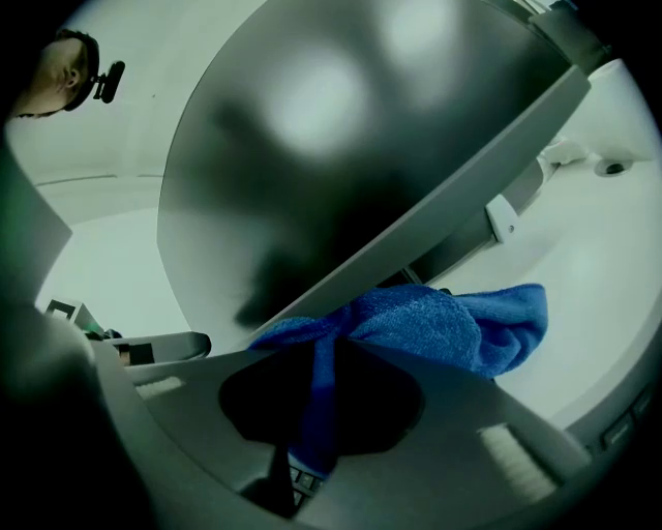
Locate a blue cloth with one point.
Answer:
(445, 326)

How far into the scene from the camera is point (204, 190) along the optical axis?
0.130 meters
